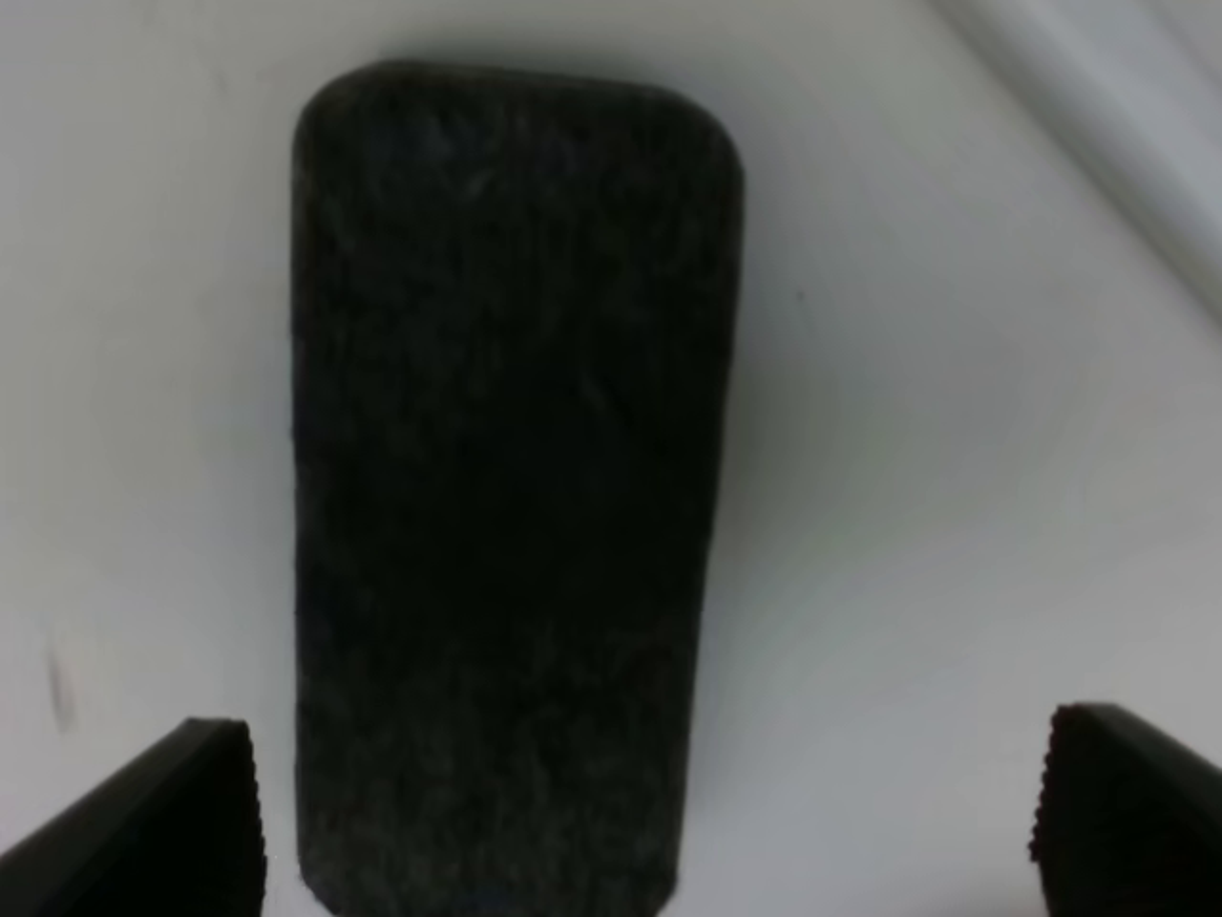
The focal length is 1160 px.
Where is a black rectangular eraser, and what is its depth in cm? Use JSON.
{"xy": [516, 243], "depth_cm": 13.0}
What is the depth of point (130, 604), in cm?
16.8
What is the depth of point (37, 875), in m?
0.082
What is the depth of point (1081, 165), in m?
0.146
